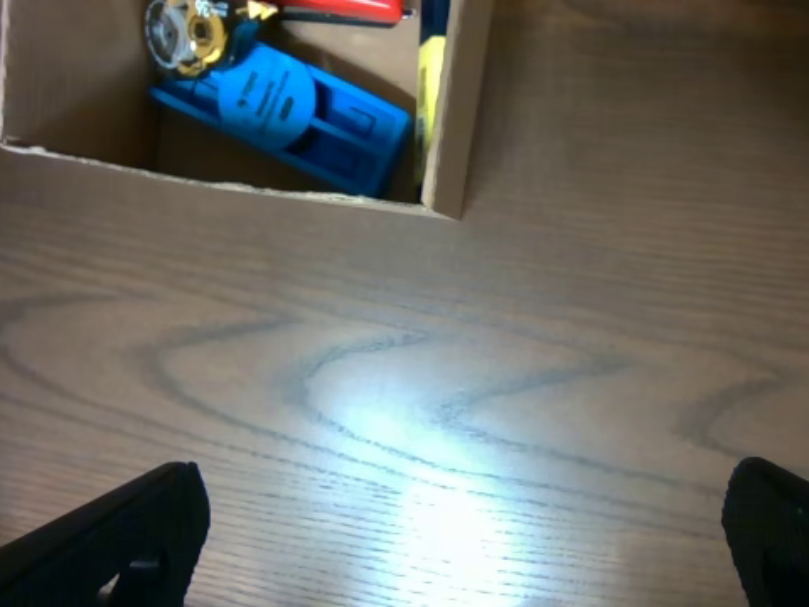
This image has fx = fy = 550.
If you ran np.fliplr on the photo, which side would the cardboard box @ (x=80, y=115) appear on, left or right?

Right

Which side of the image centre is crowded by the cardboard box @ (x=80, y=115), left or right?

Left

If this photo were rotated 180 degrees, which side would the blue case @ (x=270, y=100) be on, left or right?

Right

